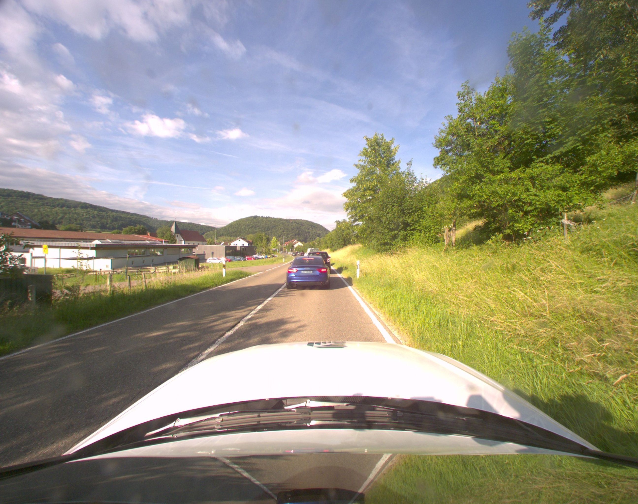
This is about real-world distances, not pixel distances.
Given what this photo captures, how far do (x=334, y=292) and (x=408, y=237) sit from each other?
42.7ft

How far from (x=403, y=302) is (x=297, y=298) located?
11.2ft

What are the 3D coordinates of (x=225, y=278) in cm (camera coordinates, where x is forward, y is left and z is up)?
(1279, 524, -147)

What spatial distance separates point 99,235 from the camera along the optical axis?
6946 cm

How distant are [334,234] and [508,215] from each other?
174 feet

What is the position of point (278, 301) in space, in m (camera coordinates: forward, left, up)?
(7.46, 1.42, -1.56)

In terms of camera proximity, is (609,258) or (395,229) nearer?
(609,258)

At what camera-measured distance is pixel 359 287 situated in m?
9.64

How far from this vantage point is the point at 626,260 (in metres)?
4.89

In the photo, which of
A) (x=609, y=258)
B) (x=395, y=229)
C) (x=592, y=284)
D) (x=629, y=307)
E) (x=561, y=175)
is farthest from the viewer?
(x=395, y=229)

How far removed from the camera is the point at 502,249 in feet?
26.4

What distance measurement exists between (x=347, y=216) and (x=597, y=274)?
2510 centimetres

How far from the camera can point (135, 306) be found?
6608mm

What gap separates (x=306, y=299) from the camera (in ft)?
25.1

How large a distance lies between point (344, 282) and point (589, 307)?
879cm

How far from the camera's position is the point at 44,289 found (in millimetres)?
7177

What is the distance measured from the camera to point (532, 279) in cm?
546

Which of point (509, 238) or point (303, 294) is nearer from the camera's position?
point (303, 294)

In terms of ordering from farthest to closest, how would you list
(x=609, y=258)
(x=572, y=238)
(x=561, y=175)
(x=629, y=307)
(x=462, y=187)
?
(x=462, y=187) > (x=561, y=175) > (x=572, y=238) > (x=609, y=258) > (x=629, y=307)

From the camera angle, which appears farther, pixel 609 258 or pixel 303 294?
pixel 303 294

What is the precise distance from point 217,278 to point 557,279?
41.1 ft

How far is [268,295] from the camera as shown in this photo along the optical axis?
843 cm

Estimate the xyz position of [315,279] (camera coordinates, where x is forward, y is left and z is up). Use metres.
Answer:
(9.18, 0.32, -1.11)
